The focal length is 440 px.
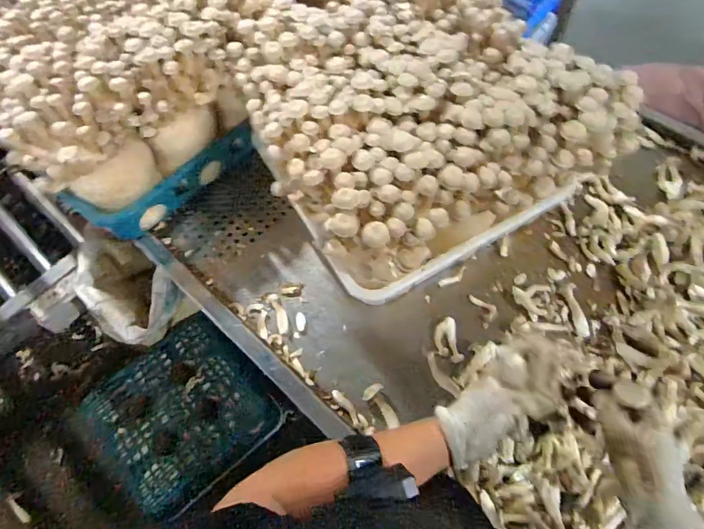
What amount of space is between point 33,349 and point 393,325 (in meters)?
1.55

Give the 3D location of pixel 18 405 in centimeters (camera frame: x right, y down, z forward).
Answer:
(-124.1, 52.6, 162.8)

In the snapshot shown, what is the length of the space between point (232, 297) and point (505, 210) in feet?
1.59

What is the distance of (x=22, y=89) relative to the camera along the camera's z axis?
2.004ft

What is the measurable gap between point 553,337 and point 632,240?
9.54 inches

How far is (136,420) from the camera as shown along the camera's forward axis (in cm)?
132.5

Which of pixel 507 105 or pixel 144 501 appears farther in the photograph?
pixel 144 501

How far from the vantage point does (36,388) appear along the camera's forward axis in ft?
5.43

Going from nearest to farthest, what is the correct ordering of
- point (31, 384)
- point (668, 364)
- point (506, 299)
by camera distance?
point (668, 364), point (506, 299), point (31, 384)

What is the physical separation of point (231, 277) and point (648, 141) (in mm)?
912

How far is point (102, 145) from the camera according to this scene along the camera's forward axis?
2.045 feet

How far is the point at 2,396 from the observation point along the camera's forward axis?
63.06 inches

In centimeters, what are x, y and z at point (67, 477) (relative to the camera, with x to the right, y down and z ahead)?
(-90.2, 67.5, 139.3)

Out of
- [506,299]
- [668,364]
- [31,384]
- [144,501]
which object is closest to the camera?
[668,364]

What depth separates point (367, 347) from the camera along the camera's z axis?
748mm

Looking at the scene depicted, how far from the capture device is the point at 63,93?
24.10 inches

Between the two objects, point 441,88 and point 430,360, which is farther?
point 430,360

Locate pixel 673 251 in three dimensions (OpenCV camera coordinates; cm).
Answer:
(56.8, -2.4, 78.3)

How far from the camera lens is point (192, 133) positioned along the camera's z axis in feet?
2.56

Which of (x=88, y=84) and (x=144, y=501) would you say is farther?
(x=144, y=501)

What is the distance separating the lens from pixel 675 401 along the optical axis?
0.63 meters

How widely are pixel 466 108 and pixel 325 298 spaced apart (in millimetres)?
392

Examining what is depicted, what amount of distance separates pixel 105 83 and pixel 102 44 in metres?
0.07
